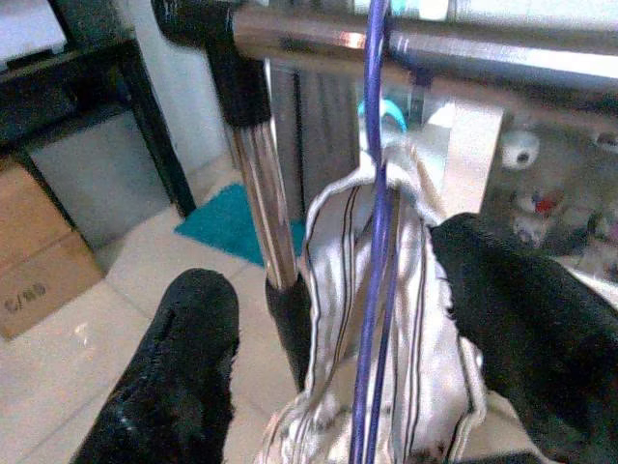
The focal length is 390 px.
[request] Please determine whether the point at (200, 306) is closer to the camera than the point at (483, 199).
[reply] yes
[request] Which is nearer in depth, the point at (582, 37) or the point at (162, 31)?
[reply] the point at (582, 37)
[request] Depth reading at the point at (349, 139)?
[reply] 36.9 inches
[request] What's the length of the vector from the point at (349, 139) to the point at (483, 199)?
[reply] 17.1 inches
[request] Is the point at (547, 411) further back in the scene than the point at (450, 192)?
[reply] no
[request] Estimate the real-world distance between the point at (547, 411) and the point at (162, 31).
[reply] 7.6 inches
